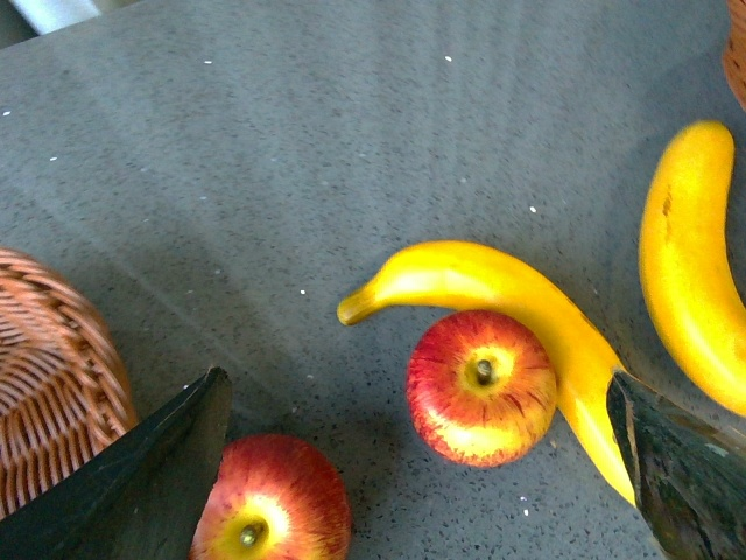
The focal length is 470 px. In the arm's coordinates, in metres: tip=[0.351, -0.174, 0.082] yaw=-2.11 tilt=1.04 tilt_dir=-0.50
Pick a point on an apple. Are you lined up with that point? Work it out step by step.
Apple: pixel (480, 372)
Going straight down, the gripper lands at: (399, 479)
Gap right in the picture ≈ 0.035 m
Gap up in the picture ≈ 0.036 m
Picture right, in the arm's axes = (cos(yaw), sin(yaw)) = (cos(-2.11), sin(-2.11)) = (-0.513, -0.858)
Picture up, in the arm's axes = (-sin(yaw), cos(yaw)) = (0.858, -0.513)
Move = gap right × picture right + gap up × picture up = 0.035 × (-0.513, -0.858) + 0.036 × (0.858, -0.513) = (0.013, -0.048) m
Goal = tip + move = (0.351, -0.174) + (0.013, -0.048) = (0.364, -0.222) m
Distance to move = √(0.013² + (-0.048)²) = 0.050 m
Lined up (within 0.02 m)? 0.050 ≥ 0.02, so no
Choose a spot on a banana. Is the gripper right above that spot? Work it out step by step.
Banana: pixel (695, 308)
Going straight down, the gripper lands at: (399, 479)
Gap right in the picture ≈ 0.152 m
Gap up in the picture ≈ 0.076 m
Picture right, in the arm's axes = (cos(yaw), sin(yaw)) = (cos(-2.11), sin(-2.11)) = (-0.513, -0.858)
Picture up, in the arm's axes = (-sin(yaw), cos(yaw)) = (0.858, -0.513)
Move = gap right × picture right + gap up × picture up = 0.152 × (-0.513, -0.858) + 0.076 × (0.858, -0.513) = (-0.013, -0.169) m
Goal = tip + move = (0.351, -0.174) + (-0.013, -0.169) = (0.338, -0.343) m
Distance to move = √((-0.013)² + (-0.169)²) = 0.169 m
Lined up (within 0.02 m)? 0.169 ≥ 0.02, so no
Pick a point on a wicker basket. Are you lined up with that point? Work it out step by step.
Wicker basket: pixel (65, 403)
Going straight down, the gripper lands at: (399, 479)
Gap right in the picture ≈ -0.180 m
Gap up in the picture ≈ 0.033 m
Picture right, in the arm's axes = (cos(yaw), sin(yaw)) = (cos(-2.11), sin(-2.11)) = (-0.513, -0.858)
Picture up, in the arm's axes = (-sin(yaw), cos(yaw)) = (0.858, -0.513)
Move = gap right × picture right + gap up × picture up = -0.180 × (-0.513, -0.858) + 0.033 × (0.858, -0.513) = (0.121, 0.138) m
Goal = tip + move = (0.351, -0.174) + (0.121, 0.138) = (0.472, -0.036) m
Distance to move = √(0.121² + 0.138²) = 0.184 m
Lined up (within 0.02 m)? 0.184 ≥ 0.02, so no
